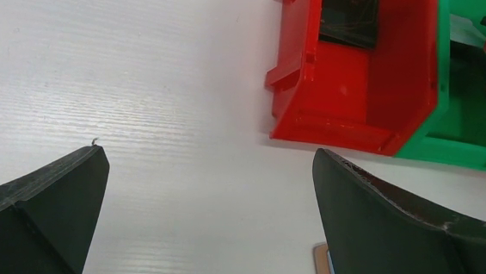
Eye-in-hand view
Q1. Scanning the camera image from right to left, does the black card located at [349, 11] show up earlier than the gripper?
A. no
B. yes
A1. B. yes

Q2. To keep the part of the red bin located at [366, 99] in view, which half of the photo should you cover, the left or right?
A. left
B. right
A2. A. left

